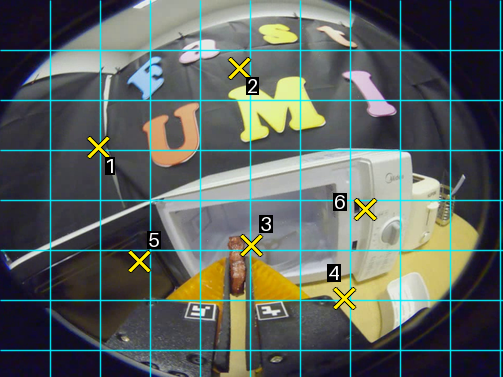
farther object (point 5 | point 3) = point 3
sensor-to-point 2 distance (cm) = 58.8
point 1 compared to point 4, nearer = point 4
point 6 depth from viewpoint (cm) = 20.1
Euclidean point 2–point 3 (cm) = 82.0
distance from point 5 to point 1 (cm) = 80.8
